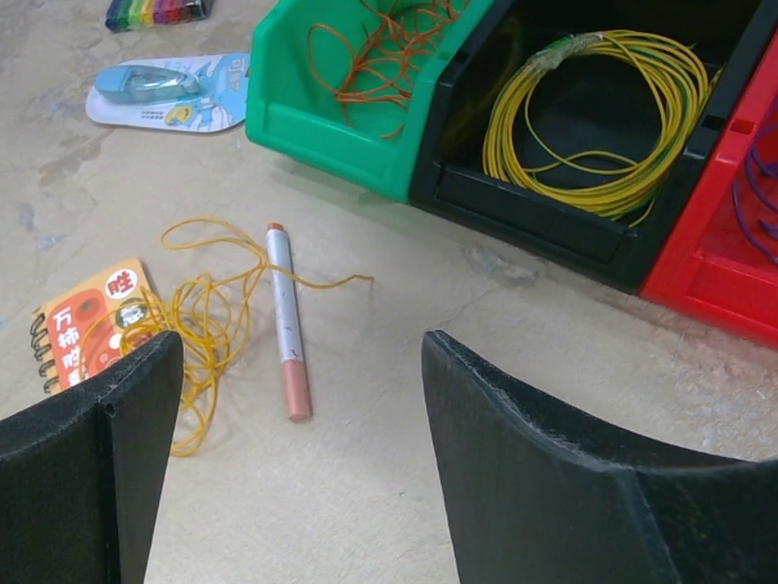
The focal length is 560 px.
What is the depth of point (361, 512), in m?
0.268
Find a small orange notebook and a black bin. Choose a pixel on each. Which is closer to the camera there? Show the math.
Small orange notebook: at (102, 302), depth ≈ 35.7 cm
Black bin: at (714, 7), depth ≈ 29.4 cm
Compare the depths: 29.4 < 35.7
Closer to the camera: black bin
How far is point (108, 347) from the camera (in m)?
0.339
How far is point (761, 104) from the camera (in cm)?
21.7
